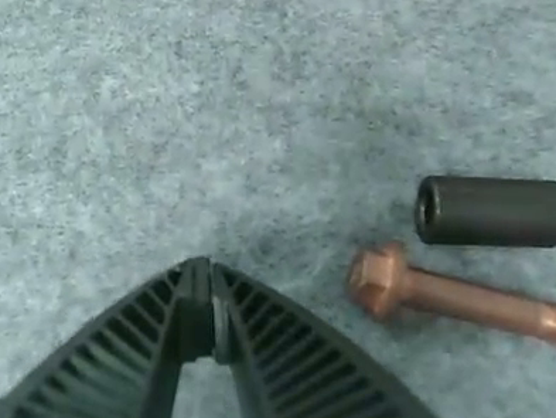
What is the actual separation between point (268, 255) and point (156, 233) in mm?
30

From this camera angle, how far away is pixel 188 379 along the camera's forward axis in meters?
0.157

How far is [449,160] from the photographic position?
0.184 m

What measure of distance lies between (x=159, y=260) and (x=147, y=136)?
0.036 m

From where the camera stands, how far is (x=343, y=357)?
10.4 cm

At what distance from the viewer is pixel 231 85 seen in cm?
18.6

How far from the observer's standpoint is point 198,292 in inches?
4.73

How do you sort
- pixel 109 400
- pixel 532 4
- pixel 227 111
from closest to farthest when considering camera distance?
pixel 109 400, pixel 227 111, pixel 532 4

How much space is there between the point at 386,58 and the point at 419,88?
14 mm

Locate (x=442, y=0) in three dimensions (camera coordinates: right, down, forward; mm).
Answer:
(52, -67, 203)

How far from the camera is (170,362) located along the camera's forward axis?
0.364 ft

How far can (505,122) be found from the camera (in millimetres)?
190

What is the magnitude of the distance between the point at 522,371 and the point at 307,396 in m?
0.090

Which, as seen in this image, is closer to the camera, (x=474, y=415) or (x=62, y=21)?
(x=474, y=415)

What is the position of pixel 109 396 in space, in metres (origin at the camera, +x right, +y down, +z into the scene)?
(-0.024, 0.027, 0.092)

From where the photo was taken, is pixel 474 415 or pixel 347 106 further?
pixel 347 106

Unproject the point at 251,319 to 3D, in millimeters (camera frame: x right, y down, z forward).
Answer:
(-5, 21, 120)

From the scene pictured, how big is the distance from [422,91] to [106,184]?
96 millimetres

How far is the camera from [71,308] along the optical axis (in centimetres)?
16.0

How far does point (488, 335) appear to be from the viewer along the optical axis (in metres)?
0.168

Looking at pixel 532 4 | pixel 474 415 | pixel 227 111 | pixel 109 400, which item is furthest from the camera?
pixel 532 4

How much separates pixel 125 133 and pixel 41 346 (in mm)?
60

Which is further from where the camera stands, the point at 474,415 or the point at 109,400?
the point at 474,415
